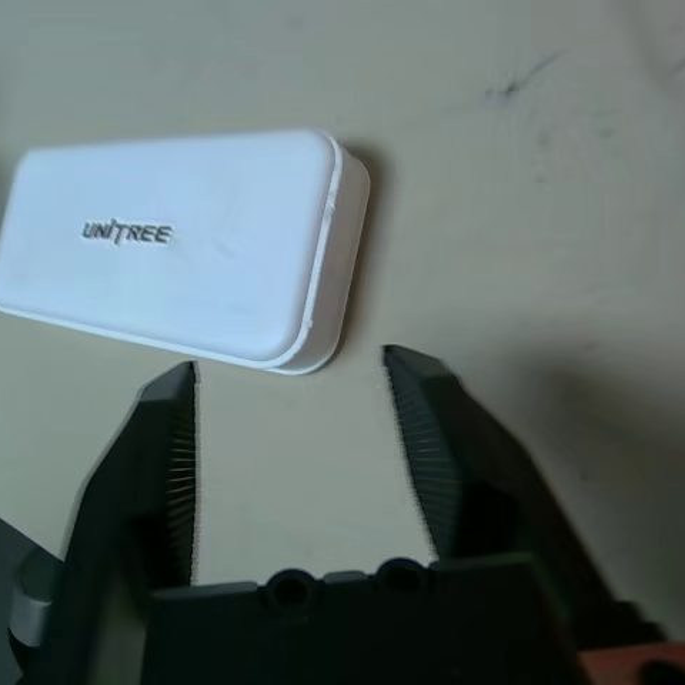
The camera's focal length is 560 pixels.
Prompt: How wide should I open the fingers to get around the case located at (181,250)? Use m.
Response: Around 0.098 metres

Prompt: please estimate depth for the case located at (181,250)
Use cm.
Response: Around 24.9 centimetres

